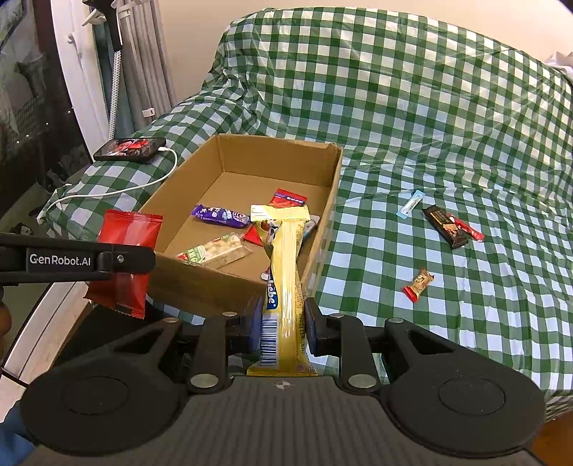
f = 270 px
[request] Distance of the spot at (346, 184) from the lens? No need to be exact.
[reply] about 0.62 m
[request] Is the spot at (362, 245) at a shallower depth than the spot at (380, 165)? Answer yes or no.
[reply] yes
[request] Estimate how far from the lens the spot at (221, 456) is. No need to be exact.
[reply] about 0.03 m
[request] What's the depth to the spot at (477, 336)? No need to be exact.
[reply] about 0.33 m
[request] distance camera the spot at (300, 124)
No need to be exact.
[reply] about 0.75 m
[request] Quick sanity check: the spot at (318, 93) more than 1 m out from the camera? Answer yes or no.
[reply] no
